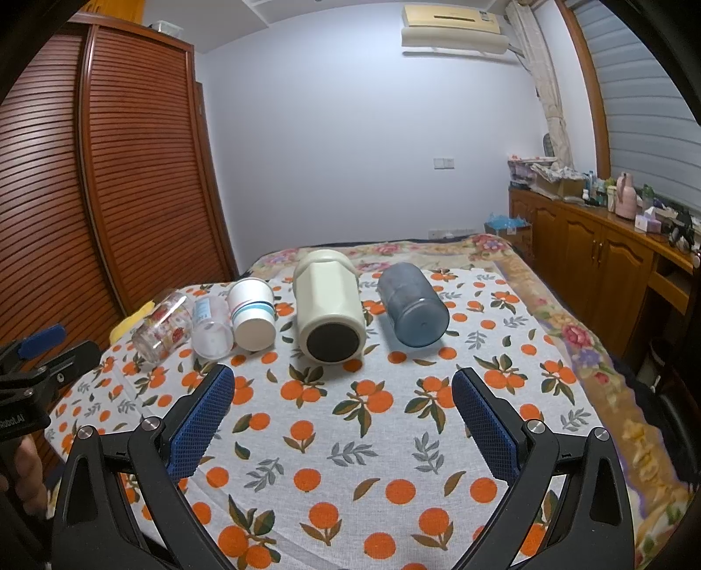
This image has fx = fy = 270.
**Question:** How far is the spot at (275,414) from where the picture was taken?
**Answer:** About 22.9 cm.

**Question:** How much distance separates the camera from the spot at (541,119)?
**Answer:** About 152.9 cm.

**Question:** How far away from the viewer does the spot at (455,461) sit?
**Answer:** About 16.2 cm.

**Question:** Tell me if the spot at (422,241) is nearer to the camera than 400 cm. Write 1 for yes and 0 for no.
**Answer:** 1

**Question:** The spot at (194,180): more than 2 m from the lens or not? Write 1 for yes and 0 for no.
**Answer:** 0

